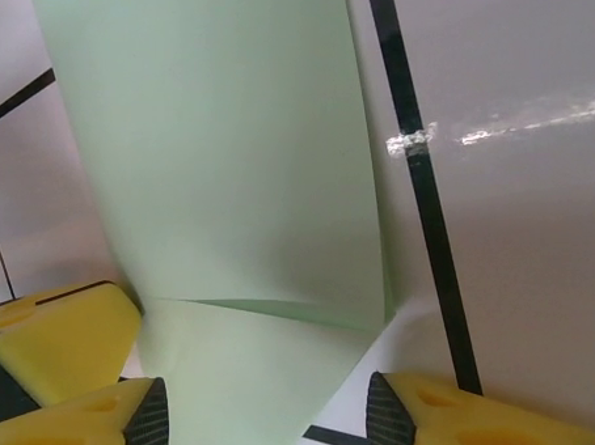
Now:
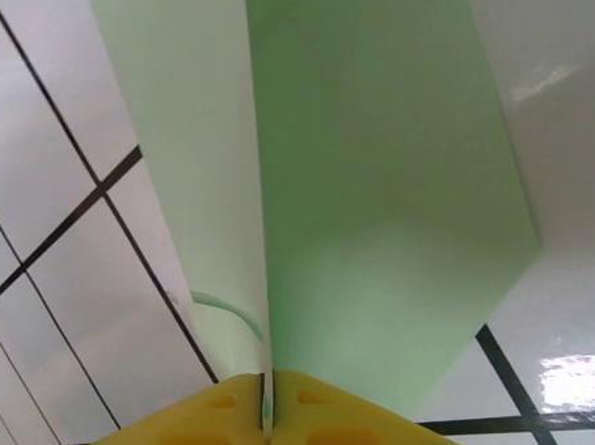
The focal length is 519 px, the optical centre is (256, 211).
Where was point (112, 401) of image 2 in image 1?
hidden
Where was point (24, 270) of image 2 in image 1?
out of view
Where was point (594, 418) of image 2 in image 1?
out of view
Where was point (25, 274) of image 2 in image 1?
out of view
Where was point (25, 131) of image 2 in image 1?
out of view
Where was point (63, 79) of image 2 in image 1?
out of view
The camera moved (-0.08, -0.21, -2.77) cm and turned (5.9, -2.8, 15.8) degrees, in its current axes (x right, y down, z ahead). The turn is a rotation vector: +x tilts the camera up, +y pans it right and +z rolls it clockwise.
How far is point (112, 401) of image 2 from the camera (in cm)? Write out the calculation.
Same point in image 1: hidden, so can't triangulate
Estimated depth ≈ 24.2 cm
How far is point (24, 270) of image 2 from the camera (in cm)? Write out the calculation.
Same point in image 1: out of view, so can't triangulate
Estimated depth ≈ 25.1 cm
